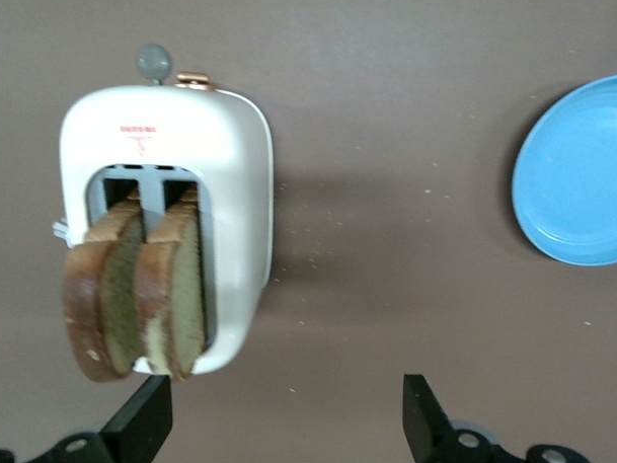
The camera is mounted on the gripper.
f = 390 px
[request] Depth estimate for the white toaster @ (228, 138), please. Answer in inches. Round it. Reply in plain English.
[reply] The range from the camera to the white toaster @ (228, 138) is 10 in.
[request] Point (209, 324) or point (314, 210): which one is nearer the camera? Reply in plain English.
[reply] Depth-wise, of point (209, 324) and point (314, 210), the nearer is point (209, 324).
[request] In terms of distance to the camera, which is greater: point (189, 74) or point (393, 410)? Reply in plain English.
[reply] When point (189, 74) and point (393, 410) are compared by camera distance, the farther is point (393, 410).
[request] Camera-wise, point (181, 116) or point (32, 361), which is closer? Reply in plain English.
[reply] Between point (181, 116) and point (32, 361), the one that comes first in depth is point (181, 116).
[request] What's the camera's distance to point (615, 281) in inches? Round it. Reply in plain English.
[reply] From where the picture was taken, point (615, 281) is about 18 in away.
